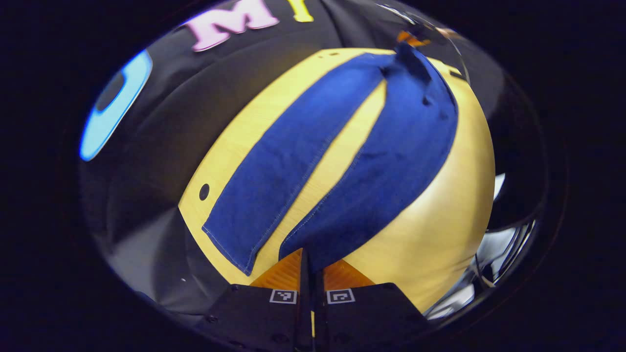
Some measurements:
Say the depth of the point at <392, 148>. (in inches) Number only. 9.2
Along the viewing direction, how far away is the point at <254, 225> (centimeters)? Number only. 26.3
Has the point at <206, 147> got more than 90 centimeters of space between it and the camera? no
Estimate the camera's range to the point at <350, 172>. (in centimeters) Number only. 25.0
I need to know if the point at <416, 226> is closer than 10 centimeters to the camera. no
